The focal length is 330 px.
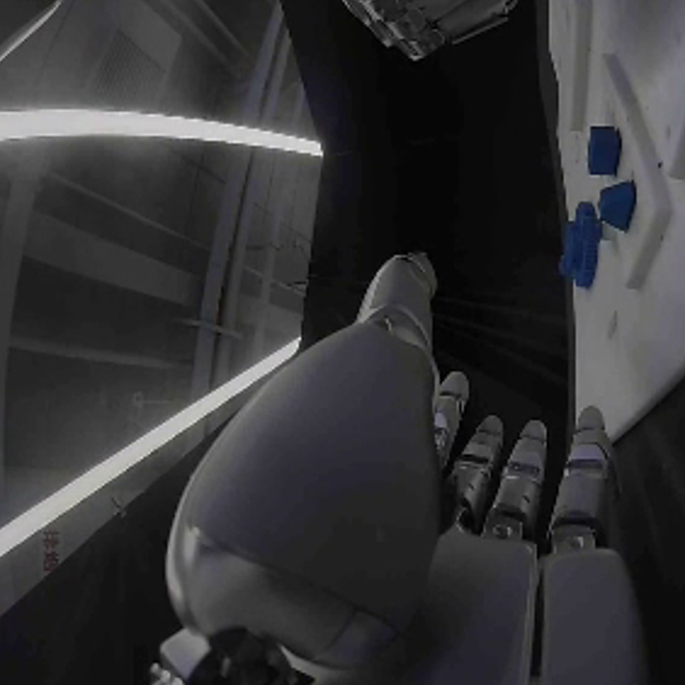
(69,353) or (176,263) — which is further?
(176,263)

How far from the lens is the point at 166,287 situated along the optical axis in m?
2.330

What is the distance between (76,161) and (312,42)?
1.519 m

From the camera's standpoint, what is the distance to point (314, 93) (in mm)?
1405

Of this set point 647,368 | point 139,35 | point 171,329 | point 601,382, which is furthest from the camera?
point 171,329

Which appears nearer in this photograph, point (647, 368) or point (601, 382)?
point (647, 368)

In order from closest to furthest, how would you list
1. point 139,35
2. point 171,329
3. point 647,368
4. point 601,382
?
point 647,368
point 601,382
point 139,35
point 171,329

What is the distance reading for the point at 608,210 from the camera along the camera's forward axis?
110mm

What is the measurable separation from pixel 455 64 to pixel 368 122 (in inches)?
19.45

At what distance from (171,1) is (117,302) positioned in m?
1.820

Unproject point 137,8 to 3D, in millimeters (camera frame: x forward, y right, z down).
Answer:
(1555, -1452, -1785)

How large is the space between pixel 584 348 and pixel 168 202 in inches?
102.26

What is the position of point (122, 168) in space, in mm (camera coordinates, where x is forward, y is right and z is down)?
(1799, -1470, -885)

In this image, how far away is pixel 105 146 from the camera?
1.649 meters

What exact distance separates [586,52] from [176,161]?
2607mm

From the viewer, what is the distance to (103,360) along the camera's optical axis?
6.417 ft

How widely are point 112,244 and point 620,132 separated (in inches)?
96.94

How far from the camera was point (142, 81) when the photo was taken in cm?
178.5

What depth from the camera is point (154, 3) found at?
164.2cm

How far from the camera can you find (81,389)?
1.840 metres

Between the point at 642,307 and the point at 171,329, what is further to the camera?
the point at 171,329

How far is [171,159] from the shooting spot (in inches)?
83.00

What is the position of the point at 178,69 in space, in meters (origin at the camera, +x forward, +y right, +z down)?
(1.996, -1.274, -1.623)
